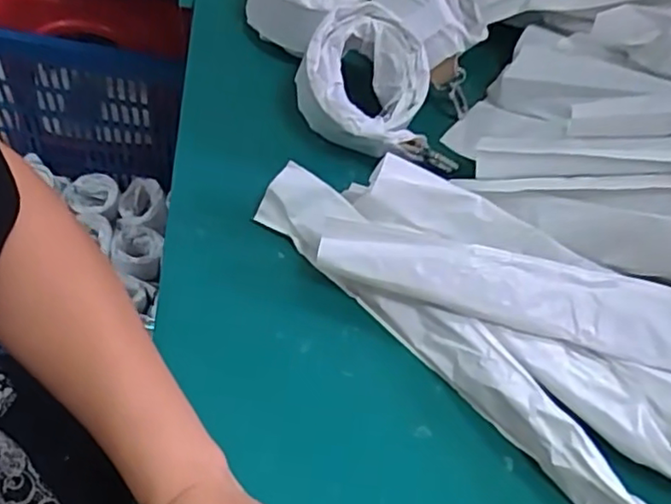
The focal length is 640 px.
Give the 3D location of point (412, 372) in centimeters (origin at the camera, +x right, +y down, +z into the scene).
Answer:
(4.8, 7.9, 42.6)

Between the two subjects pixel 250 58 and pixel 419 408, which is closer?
pixel 419 408

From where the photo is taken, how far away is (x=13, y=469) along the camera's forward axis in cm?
40.8

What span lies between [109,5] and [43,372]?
2.787 feet

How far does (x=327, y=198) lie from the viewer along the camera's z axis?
1.474ft

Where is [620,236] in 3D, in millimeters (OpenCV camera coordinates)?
(178, -8, 445)

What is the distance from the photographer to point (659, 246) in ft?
1.44

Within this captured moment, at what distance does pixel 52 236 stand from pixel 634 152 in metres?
0.37

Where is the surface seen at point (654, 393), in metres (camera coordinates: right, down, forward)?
(0.187, 0.086, 0.415)

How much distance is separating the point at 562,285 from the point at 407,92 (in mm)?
176

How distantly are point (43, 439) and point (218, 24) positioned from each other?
15.44 inches

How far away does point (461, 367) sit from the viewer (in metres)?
0.42

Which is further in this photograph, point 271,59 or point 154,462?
point 271,59

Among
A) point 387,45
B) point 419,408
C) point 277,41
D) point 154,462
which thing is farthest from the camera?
point 277,41

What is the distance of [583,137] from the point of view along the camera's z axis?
0.47m

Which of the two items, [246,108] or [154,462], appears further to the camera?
[246,108]

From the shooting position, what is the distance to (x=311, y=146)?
508 millimetres

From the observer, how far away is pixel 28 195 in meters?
0.33

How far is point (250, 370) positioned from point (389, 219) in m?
0.14

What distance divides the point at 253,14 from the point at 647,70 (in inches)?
11.70

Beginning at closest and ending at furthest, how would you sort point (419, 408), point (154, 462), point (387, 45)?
point (154, 462) → point (419, 408) → point (387, 45)

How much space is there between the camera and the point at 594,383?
412 millimetres

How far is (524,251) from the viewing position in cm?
43.0
